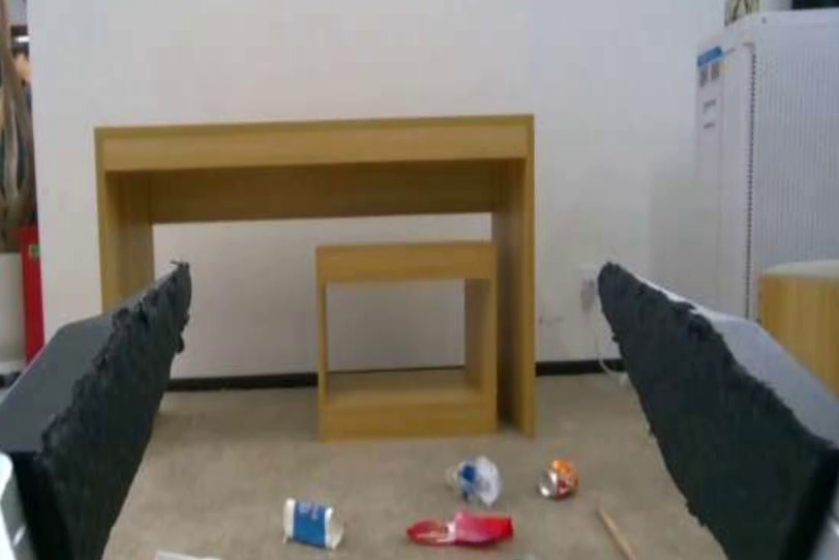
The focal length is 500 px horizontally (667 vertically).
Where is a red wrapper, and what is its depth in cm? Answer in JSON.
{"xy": [468, 528], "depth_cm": 107.1}
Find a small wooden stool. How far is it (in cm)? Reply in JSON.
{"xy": [388, 402], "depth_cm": 166.1}
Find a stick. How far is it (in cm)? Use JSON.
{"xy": [620, 541], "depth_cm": 104.4}
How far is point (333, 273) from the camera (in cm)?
161.3
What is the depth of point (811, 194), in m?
1.666
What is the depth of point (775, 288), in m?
1.461
